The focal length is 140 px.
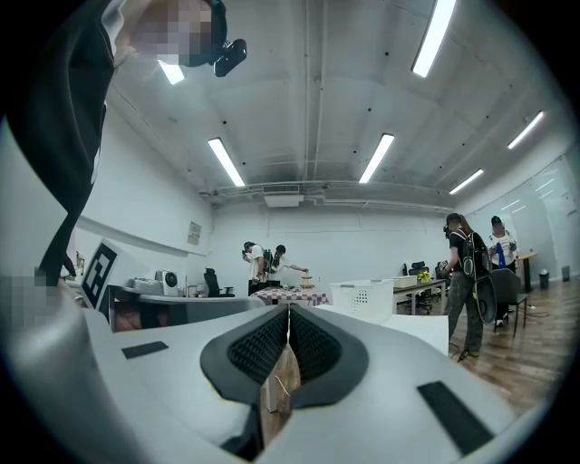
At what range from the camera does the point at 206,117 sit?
65.04 inches

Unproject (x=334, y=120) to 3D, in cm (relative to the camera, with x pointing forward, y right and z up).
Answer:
(200.5, 82.8, 209.3)

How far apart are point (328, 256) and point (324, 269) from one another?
34.0 centimetres

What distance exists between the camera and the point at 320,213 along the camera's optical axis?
3.74m

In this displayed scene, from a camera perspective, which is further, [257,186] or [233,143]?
[257,186]

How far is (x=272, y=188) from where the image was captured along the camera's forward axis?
3.08m

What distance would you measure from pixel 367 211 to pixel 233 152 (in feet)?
12.51

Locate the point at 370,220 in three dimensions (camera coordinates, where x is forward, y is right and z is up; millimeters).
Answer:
(3605, 2328, 393)

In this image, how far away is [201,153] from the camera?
92.16 inches

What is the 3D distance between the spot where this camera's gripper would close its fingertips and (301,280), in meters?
3.42

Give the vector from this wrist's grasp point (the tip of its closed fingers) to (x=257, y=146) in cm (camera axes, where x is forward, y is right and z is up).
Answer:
(233.1, -63.3, 182.5)

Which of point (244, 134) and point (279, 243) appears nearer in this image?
point (244, 134)

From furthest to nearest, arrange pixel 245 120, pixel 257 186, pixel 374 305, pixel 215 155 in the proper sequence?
pixel 257 186
pixel 215 155
pixel 245 120
pixel 374 305

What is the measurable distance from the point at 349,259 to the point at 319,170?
2465 mm

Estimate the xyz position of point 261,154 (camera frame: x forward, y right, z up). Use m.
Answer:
(2.640, -0.600, 1.702)

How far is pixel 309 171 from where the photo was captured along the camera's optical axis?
128.80 inches

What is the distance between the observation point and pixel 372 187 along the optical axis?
3.56 metres

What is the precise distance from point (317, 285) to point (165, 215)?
12.433 ft

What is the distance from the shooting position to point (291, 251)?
3522 mm

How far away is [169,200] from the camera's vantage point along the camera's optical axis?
2.30 m

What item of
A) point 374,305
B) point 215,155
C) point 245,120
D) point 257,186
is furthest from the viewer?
point 257,186

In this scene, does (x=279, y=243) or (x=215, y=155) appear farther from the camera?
(x=279, y=243)

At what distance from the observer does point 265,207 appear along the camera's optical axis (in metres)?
3.88

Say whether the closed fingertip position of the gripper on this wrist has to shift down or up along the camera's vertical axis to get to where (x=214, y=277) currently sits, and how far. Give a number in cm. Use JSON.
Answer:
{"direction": "down", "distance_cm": 105.6}

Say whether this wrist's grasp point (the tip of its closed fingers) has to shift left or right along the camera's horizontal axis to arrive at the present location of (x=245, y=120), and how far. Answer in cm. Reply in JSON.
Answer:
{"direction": "left", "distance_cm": 75.3}

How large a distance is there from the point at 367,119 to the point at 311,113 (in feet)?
3.56

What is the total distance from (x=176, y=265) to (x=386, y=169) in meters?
5.82
